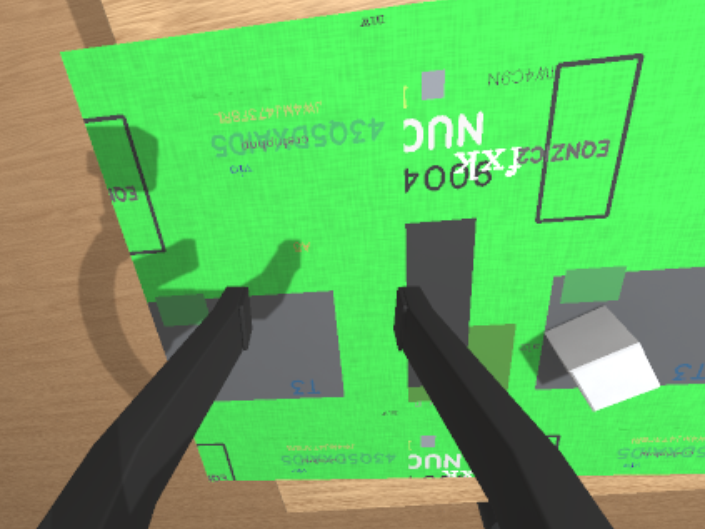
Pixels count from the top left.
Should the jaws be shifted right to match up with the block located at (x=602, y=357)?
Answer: Yes
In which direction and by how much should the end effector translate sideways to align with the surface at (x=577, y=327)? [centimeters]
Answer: 19.1 cm right
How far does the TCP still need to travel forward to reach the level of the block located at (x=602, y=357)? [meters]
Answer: Approx. 0.082 m
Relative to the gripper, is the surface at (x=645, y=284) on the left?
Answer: No
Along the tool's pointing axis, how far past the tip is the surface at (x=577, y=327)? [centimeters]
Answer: Approx. 11.6 cm
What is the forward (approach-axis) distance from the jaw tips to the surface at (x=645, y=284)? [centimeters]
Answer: Approx. 12.5 cm
